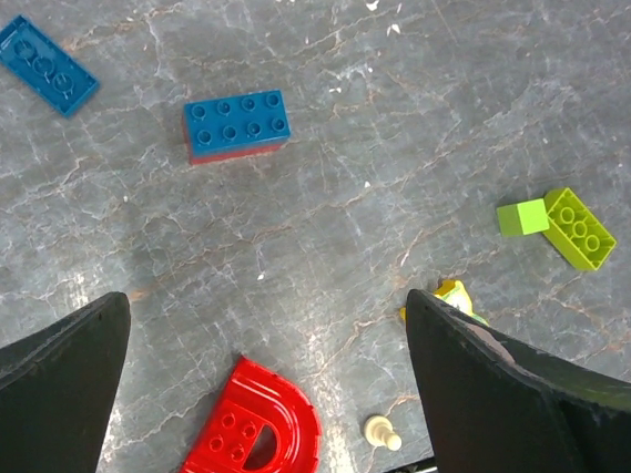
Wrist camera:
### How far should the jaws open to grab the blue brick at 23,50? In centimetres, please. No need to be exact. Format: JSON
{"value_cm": 3}

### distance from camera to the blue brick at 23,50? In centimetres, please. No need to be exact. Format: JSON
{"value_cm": 30}

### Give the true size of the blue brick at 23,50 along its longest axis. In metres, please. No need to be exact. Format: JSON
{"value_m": 0.07}

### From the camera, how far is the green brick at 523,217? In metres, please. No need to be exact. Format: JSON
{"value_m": 0.36}

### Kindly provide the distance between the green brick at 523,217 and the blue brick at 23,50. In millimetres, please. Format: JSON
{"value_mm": 370}

